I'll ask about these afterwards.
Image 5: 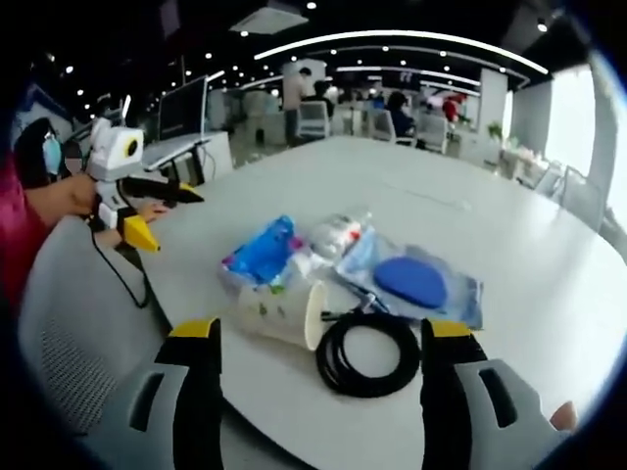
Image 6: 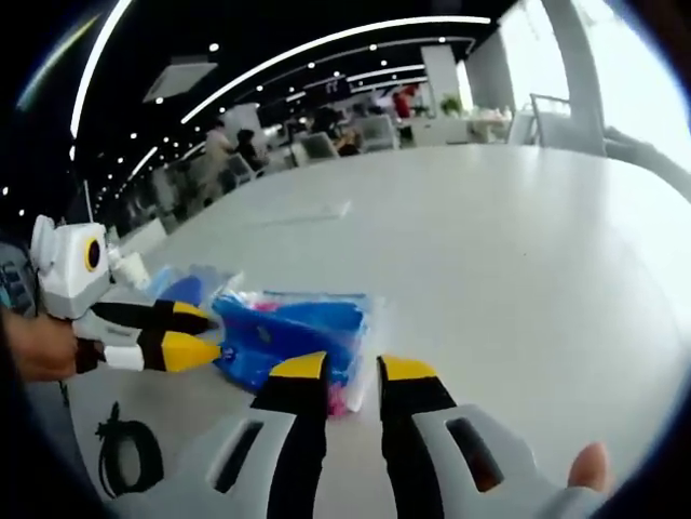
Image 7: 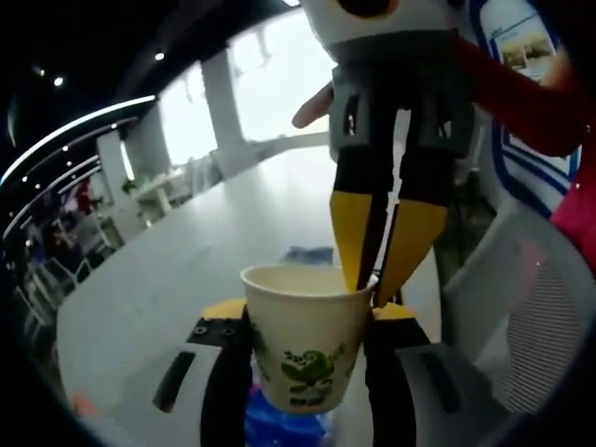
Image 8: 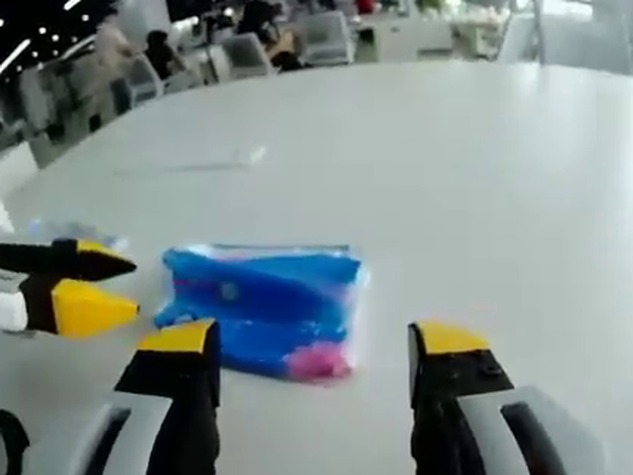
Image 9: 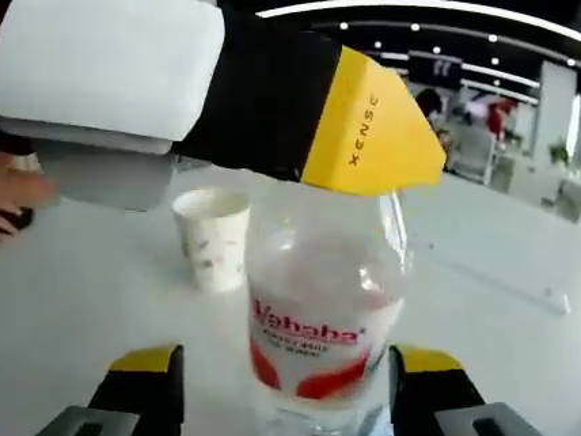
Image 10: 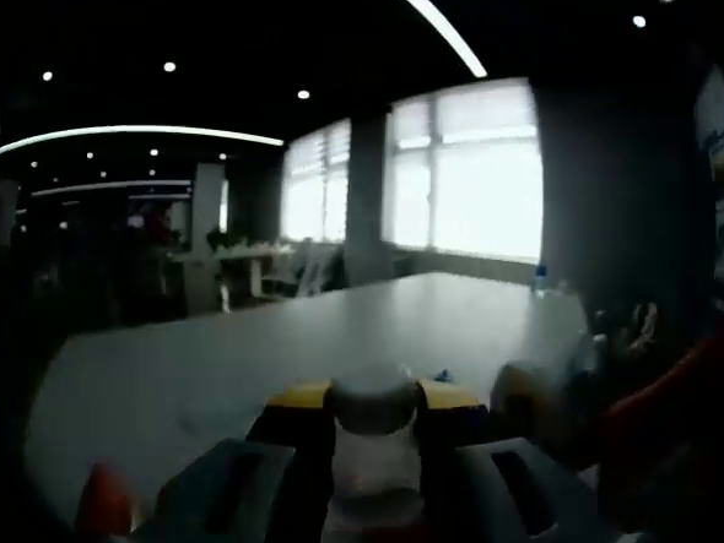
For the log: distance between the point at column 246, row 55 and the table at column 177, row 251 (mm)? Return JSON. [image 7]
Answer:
{"result_mm": 2862}
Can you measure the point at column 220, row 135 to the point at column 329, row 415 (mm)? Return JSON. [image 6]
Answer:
{"result_mm": 3543}
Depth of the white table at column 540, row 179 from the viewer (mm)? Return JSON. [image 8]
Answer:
{"result_mm": 262}
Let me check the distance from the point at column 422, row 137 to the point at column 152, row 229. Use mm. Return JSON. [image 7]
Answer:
{"result_mm": 1069}
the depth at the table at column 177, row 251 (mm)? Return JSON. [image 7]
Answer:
{"result_mm": 531}
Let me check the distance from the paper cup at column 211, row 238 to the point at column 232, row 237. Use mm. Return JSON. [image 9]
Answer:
{"result_mm": 19}
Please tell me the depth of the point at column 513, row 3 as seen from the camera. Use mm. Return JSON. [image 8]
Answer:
{"result_mm": 2511}
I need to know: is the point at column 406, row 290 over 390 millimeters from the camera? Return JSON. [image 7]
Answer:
{"result": false}
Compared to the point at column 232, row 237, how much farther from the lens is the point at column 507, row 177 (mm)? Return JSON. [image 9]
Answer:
{"result_mm": 2012}
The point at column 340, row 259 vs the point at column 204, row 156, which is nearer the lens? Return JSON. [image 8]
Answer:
{"result": "point at column 340, row 259"}
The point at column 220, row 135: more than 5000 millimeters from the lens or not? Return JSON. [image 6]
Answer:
{"result": false}
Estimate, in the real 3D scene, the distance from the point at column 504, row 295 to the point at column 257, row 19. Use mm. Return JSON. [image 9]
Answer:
{"result_mm": 375}
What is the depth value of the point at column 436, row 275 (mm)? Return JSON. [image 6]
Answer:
{"result_mm": 203}
